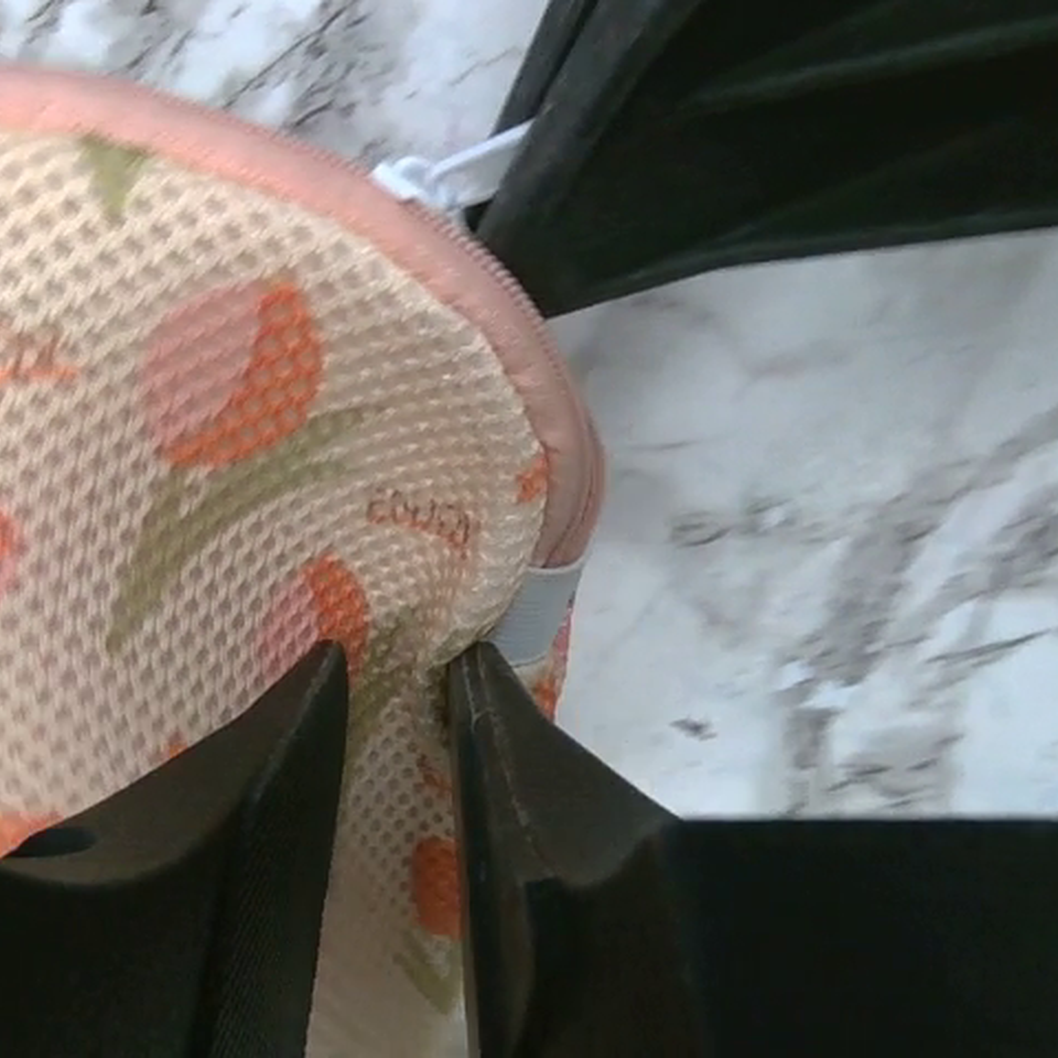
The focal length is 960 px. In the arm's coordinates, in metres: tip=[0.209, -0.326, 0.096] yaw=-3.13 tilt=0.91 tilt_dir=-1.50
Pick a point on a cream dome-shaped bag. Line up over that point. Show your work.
Cream dome-shaped bag: pixel (47, 413)
Going straight down, the gripper lands at: (396, 660)
Offset right in the picture ≈ -0.036 m
Offset up in the picture ≈ 0.032 m
Picture right, in the arm's axes = (cos(yaw), sin(yaw)) = (cos(-3.13), sin(-3.13)) = (-1.000, -0.012)
Picture up, in the arm's axes = (-sin(yaw), cos(yaw)) = (0.012, -1.000)
Move = offset right * picture right + offset up * picture up = -0.036 * (-1.000, -0.012) + 0.032 * (0.012, -1.000) = (0.036, -0.032) m
New position = tip + move = (0.209, -0.326) + (0.036, -0.032) = (0.245, -0.358) m
Distance to move = sqrt(0.036^2 + (-0.032)^2) = 0.048 m
Lined up to begin with (within 0.02 m)? 0.048 >= 0.02, so no
